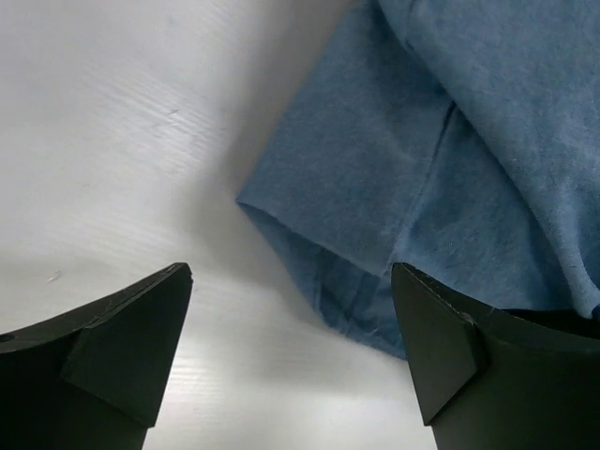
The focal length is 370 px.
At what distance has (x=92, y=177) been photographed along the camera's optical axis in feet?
0.584

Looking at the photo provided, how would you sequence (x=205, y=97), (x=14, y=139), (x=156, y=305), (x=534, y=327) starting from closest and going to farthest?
(x=534, y=327), (x=156, y=305), (x=14, y=139), (x=205, y=97)

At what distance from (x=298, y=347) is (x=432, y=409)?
0.602 feet

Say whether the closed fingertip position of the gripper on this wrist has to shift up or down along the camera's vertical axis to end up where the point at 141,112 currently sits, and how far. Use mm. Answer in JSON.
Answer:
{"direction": "up", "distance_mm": 77}

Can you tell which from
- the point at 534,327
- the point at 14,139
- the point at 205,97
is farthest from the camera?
the point at 205,97

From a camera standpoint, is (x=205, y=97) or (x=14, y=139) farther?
(x=205, y=97)

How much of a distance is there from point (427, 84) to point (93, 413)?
0.230 m

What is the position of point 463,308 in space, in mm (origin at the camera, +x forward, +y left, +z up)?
(93, -41, -20)

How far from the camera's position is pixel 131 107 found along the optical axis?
0.606 ft

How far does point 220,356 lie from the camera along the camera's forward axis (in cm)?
23.7

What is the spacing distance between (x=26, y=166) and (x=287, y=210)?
0.126 meters

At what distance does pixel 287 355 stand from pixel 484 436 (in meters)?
0.206

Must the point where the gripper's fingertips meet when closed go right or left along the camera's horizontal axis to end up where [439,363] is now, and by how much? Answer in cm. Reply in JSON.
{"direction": "right", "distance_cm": 4.3}

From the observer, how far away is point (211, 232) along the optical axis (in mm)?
221

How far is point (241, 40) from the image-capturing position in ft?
0.710

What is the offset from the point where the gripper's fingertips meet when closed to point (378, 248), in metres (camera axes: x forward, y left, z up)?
(0.055, -0.048, 0.006)

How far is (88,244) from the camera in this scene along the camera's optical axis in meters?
0.181

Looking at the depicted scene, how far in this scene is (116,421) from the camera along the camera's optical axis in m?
0.092

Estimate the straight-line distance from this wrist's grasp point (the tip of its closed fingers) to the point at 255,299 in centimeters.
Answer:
10.5

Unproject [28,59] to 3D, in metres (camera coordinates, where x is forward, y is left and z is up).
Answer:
(0.157, 0.119, 0.074)

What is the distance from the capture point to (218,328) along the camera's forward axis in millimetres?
233

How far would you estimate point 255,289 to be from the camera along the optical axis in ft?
0.806

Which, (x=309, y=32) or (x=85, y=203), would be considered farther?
(x=309, y=32)

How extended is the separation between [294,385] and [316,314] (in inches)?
2.25

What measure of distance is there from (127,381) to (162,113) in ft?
0.470

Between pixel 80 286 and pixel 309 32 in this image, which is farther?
pixel 309 32

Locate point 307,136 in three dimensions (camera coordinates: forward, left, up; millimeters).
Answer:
(216, -3, 55)
